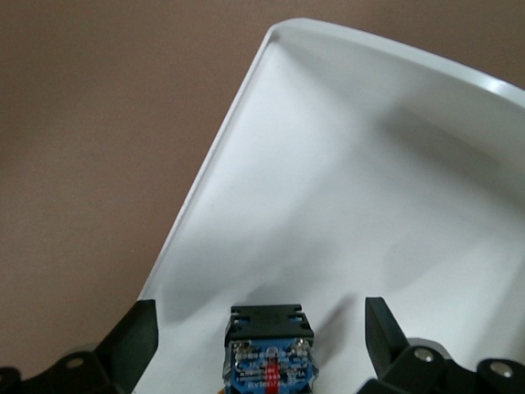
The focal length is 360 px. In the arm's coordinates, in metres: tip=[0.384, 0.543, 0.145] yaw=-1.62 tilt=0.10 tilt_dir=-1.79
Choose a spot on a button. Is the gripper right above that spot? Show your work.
Button: pixel (270, 347)
Going straight down, the gripper lands at: (261, 304)
Gap right in the picture: about 0.002 m
Gap up in the picture: about -0.002 m
Picture right, in the arm's axes = (cos(yaw), sin(yaw)) = (cos(-1.62), sin(-1.62)) = (-0.049, -0.999)
Picture up, in the arm's axes = (-sin(yaw), cos(yaw)) = (0.999, -0.049)
Move = gap right * picture right + gap up * picture up = 0.002 * (-0.049, -0.999) + (-0.002) * (0.999, -0.049) = (-0.002, -0.002) m
New position = tip + move = (0.384, 0.543) + (-0.002, -0.002) = (0.382, 0.541) m
Length of the move = sqrt((-0.002)^2 + (-0.002)^2) = 0.003 m
Lined up (within 0.02 m)? 0.003 < 0.02, so yes
